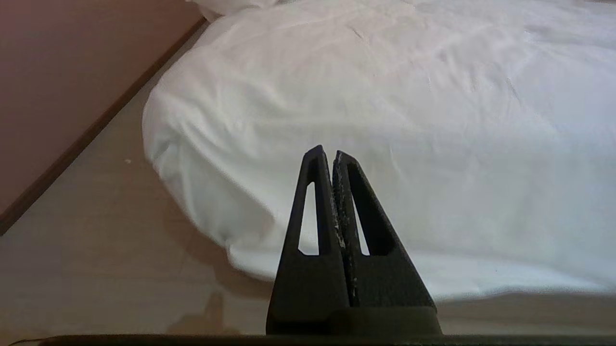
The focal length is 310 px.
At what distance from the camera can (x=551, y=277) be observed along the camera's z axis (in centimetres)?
44.4

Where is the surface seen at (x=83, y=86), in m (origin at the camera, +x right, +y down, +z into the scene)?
(-0.865, -0.342, 1.193)

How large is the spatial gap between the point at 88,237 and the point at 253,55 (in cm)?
82.5

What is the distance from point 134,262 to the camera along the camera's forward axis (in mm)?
848

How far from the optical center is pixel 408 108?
0.352 meters

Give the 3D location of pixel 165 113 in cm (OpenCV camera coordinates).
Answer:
(-17.0, -7.4, 37.2)

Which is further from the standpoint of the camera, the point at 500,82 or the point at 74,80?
the point at 74,80

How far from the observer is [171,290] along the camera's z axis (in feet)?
2.588

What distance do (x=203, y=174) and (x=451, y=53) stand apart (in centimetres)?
36.7

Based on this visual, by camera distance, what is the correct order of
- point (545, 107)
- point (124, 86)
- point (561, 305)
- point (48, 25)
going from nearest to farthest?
1. point (545, 107)
2. point (561, 305)
3. point (48, 25)
4. point (124, 86)

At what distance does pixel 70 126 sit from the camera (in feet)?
3.761

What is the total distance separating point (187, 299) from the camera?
771 millimetres

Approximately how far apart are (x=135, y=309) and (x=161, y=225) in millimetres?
251

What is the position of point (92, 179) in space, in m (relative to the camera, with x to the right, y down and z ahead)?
(-0.749, 0.012, 1.076)

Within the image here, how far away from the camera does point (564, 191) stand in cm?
36.5

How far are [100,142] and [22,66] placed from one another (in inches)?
13.21

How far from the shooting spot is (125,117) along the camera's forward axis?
1.327 m

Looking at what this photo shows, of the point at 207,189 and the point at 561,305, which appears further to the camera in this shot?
the point at 561,305

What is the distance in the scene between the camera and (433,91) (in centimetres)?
36.1

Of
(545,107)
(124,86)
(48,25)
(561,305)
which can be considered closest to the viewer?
(545,107)

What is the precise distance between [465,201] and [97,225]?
1007mm

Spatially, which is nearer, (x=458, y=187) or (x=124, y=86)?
(x=458, y=187)

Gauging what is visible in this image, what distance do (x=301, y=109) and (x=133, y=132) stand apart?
1.135 meters
